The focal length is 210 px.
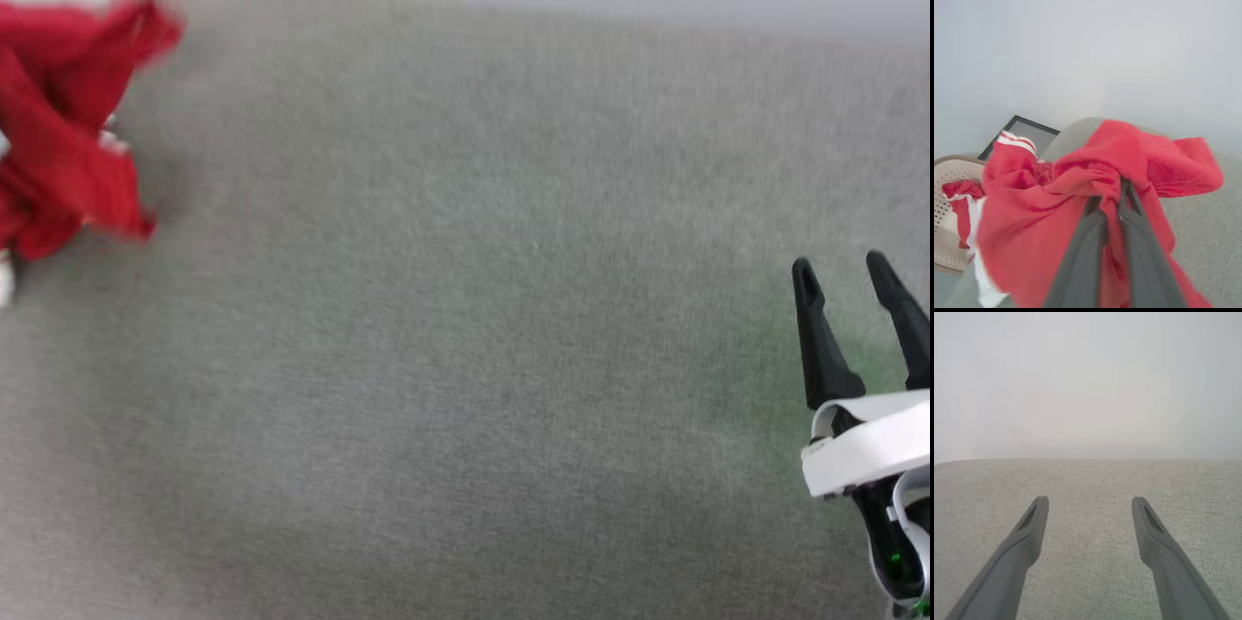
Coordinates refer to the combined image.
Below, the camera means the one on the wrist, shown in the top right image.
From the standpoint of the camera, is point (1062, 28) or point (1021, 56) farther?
point (1021, 56)

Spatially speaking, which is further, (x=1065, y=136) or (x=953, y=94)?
(x=953, y=94)

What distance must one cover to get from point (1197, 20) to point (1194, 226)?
315mm

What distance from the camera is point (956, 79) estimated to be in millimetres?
584

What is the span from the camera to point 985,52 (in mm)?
619

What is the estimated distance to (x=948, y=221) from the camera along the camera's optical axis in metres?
0.654

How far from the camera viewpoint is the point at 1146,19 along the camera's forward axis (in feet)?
1.147

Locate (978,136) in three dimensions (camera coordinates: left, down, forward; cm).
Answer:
(36.0, -5.6, 74.5)

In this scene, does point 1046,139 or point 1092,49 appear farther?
point 1046,139

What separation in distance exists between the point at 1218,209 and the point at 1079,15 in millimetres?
414

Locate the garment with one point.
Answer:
[1049, 221]

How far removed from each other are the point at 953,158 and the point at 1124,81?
508 mm

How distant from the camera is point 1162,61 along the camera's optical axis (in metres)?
0.391

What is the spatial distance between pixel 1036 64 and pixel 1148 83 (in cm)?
29.5

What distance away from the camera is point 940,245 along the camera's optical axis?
58.8 cm

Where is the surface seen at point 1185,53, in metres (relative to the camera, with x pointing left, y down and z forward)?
(-0.173, -0.181, 0.359)

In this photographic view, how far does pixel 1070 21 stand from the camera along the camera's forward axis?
41.9 cm

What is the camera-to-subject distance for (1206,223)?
262 mm
